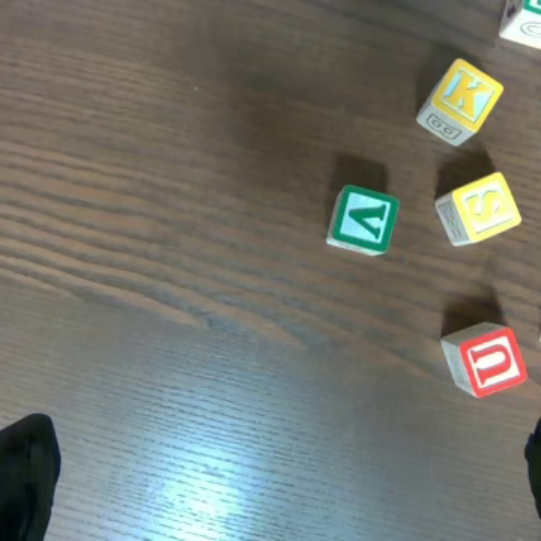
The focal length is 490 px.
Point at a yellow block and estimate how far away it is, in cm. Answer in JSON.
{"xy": [468, 92], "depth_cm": 26.0}
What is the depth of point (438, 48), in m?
0.291
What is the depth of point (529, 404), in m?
0.288
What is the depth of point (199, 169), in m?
0.287
